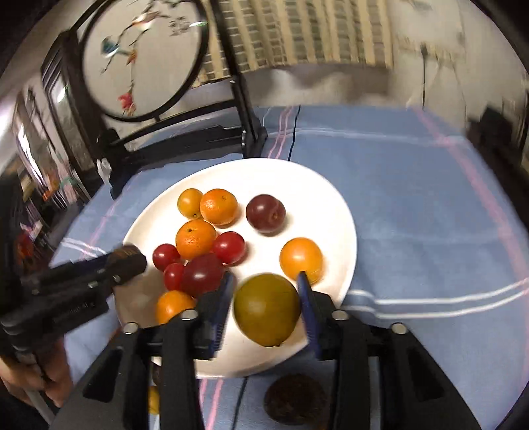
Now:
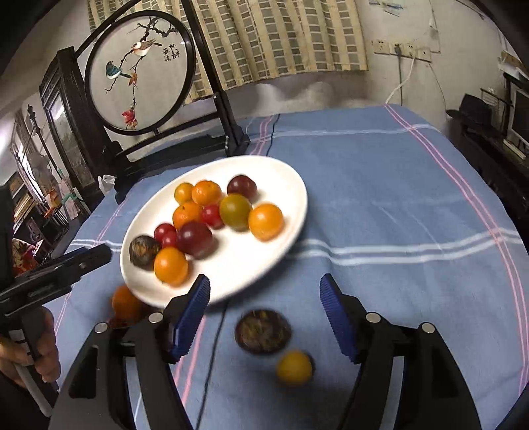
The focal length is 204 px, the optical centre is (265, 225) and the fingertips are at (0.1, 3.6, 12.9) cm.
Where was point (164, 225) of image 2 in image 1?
[166, 247]
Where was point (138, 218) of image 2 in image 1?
[134, 227]
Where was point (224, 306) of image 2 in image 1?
[246, 375]
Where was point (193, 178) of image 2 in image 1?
[202, 180]
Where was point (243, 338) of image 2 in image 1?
[271, 406]
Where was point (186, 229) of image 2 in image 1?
[196, 268]
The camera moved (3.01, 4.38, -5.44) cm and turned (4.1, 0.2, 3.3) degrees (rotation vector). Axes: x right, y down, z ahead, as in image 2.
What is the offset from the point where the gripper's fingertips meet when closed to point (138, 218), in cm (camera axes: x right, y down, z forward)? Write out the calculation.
Same point in image 1: (134, 227)
Lens distortion: too large to triangulate
Depth by eye ≈ 27.3 cm
Right of the camera ≈ -19.9 cm
Down from the camera ≈ -1.1 cm
From the fingertips = (right, down, depth) - fingertips = (-19.9, -1.1, 27.3) - (0.1, 3.6, 12.9) = (-20.0, -4.7, 14.4) cm
Between the fingers? no
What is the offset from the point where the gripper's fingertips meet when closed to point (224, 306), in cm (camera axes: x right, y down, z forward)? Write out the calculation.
Same point in image 1: (246, 375)
Lens distortion: too large to triangulate
Depth by eye ≈ 18.0 cm
Right of the camera ≈ -3.9 cm
Down from the camera ≈ 7.7 cm
From the fingertips = (right, down, depth) - fingertips = (-3.9, 7.7, 18.0) - (0.1, 3.6, 12.9) = (-4.0, 4.1, 5.1) cm
Between the fingers? no
